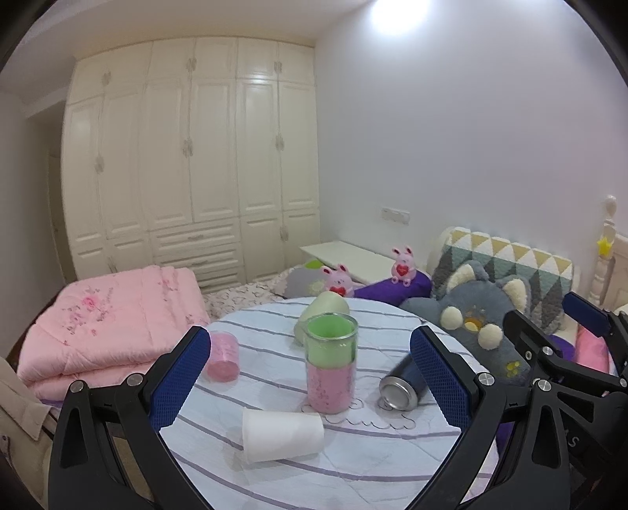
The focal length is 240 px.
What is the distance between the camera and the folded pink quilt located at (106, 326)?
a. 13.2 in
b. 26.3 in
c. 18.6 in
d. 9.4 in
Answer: b
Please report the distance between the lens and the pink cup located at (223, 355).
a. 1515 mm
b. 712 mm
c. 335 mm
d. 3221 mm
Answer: c
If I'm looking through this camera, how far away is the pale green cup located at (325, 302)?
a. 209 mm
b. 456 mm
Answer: b
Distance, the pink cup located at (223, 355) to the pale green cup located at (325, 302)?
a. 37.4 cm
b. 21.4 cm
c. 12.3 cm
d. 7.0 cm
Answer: b
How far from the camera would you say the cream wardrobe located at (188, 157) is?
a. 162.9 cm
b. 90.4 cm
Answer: a
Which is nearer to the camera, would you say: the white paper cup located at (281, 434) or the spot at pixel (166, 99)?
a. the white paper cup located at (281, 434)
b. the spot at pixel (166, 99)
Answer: a
